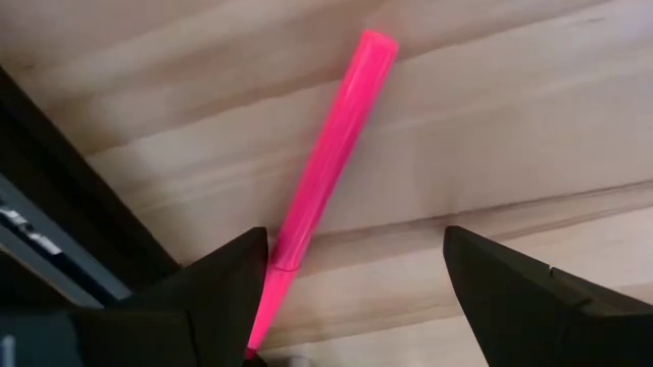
(1) Which way is the marker at <327, 174> from the hand, and how far along each of the hand's axes in centimeters?
Solution: 1.1 left; 2.7 up; 0.8 back
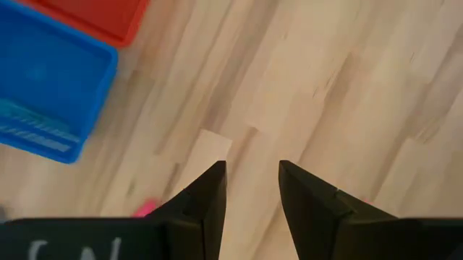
(2) Which way is the blue bin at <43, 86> from the hand, and how far along each of the hand's axes in centimeters?
Solution: 21.2 left; 1.7 up; 14.9 forward
